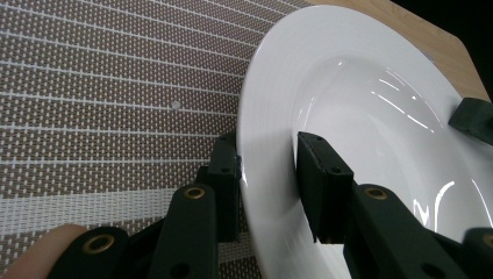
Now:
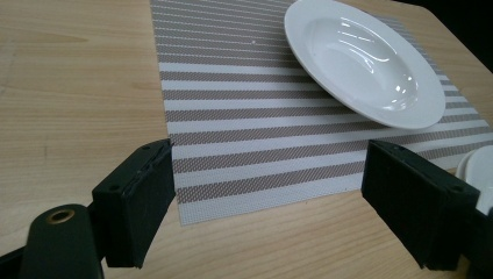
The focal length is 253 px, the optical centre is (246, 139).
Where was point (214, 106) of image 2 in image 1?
out of view
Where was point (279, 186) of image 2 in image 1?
out of view
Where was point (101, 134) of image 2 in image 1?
out of view
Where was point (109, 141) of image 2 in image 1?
out of view
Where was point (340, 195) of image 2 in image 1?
out of view
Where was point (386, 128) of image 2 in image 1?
out of view
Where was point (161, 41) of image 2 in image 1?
out of view
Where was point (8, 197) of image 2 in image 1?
out of view
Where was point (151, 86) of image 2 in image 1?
out of view
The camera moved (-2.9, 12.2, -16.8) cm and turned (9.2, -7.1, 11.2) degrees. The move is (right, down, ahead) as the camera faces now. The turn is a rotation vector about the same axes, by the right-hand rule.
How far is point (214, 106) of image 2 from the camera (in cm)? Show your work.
Match in image 1: out of view, so can't triangulate
Depth ≈ 22.5 cm
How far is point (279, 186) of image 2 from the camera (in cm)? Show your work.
Match in image 1: out of view, so can't triangulate
Depth ≈ 20.4 cm
